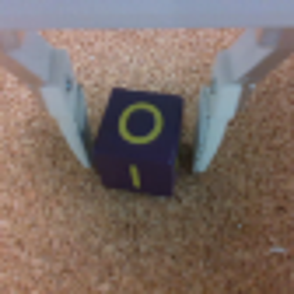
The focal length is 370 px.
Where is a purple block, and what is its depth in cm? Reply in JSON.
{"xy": [134, 148], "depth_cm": 16.7}
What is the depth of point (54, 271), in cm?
16.1
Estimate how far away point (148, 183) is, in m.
0.185
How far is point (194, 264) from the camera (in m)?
0.159
